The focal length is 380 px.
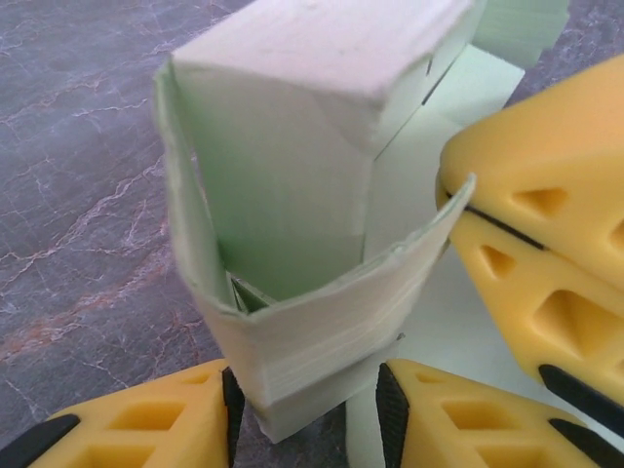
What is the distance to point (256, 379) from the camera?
0.069 meters

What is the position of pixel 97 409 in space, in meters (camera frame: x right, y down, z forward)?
(-0.036, 0.030, 0.066)

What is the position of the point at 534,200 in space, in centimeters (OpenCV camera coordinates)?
(3.3, -0.5, 5.5)

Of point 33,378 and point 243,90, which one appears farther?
point 33,378

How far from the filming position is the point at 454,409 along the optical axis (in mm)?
70

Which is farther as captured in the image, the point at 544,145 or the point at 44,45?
the point at 44,45

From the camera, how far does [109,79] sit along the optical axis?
198 millimetres

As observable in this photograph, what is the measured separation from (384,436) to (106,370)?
94 millimetres

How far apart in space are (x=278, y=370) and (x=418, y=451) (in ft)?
0.090

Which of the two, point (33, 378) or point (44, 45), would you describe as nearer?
point (33, 378)

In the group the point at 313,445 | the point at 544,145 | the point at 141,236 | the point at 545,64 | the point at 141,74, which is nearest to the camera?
the point at 544,145

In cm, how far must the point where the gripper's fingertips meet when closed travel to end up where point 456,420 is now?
3.5

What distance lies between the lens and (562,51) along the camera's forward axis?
0.253 m

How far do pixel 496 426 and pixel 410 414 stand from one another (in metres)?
0.015

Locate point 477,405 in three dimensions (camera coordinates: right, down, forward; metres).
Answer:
(0.031, 0.031, 0.070)

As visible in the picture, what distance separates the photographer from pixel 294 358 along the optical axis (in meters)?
0.066

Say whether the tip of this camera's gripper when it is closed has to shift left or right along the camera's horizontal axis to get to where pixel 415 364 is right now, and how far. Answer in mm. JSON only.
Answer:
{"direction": "right", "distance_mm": 23}

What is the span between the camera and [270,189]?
0.072m

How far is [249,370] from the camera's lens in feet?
0.216

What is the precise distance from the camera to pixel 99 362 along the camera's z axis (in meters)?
0.129

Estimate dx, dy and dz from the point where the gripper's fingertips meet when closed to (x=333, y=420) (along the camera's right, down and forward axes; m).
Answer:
(0.008, 0.027, 0.034)

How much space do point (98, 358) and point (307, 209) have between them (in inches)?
4.06

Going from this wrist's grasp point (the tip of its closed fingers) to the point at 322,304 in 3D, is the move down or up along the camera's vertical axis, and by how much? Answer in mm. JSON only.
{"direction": "up", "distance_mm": 25}

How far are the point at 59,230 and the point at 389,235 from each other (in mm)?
134

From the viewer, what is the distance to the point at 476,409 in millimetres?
70

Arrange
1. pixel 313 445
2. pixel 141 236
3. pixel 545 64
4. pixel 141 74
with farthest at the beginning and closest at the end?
pixel 545 64
pixel 141 74
pixel 141 236
pixel 313 445

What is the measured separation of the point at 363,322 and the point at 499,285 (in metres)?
0.024
